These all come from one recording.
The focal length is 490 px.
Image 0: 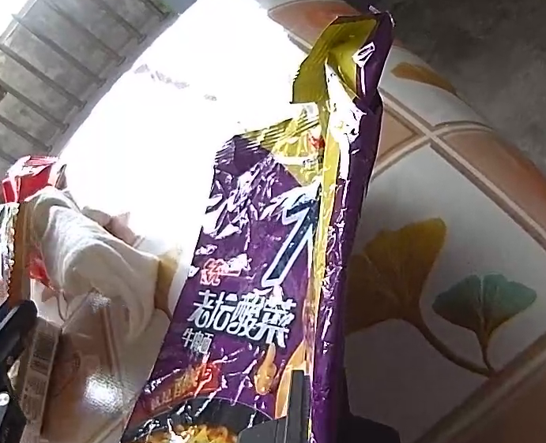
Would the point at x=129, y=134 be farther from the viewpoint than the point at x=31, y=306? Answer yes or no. Yes
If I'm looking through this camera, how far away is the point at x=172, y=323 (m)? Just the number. 0.214
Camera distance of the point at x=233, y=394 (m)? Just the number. 0.165
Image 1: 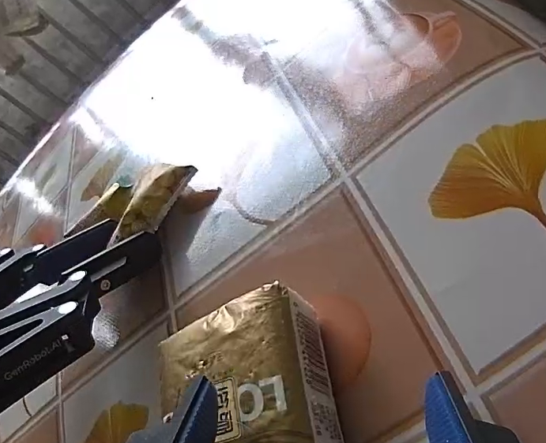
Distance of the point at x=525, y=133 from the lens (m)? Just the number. 0.145
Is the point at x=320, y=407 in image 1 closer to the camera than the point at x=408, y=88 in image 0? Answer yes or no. Yes
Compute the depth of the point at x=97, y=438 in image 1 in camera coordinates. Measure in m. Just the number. 0.204
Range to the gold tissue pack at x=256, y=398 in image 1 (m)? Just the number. 0.124
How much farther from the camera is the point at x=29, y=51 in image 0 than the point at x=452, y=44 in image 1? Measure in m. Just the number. 1.824
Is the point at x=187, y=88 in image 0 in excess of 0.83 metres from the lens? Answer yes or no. No
